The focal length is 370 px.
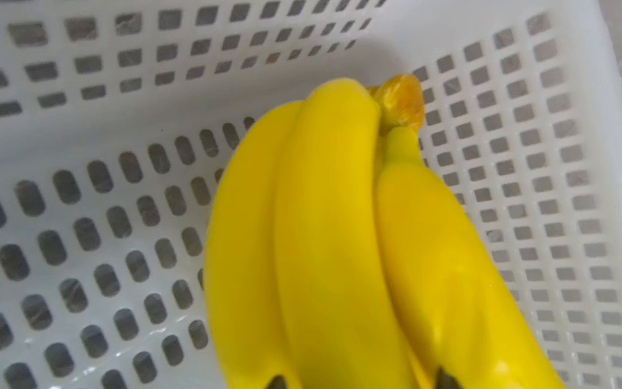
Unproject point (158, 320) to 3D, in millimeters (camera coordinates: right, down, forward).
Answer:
(-51, 41, 139)

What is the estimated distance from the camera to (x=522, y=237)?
0.156 metres

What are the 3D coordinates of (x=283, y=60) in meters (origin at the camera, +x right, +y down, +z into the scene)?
(-0.010, -0.050, 0.149)

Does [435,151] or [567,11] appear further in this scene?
[435,151]

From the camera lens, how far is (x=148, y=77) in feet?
0.401

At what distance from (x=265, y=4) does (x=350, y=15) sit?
1.61 inches

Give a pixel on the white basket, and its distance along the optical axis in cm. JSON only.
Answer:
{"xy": [34, 251], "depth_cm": 12.4}

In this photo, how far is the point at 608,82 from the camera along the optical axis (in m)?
0.115

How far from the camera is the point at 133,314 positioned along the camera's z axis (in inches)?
5.32

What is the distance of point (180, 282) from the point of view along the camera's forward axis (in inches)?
5.60

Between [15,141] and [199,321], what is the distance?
0.077 metres

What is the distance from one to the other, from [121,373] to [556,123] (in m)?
0.176

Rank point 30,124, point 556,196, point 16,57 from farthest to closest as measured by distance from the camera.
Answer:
point 556,196
point 30,124
point 16,57

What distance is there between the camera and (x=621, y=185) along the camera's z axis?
12.1 centimetres

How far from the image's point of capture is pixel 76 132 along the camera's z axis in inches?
5.03

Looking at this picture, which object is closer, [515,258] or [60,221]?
[60,221]

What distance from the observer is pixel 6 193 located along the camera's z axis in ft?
0.402

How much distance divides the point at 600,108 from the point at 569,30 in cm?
2.9
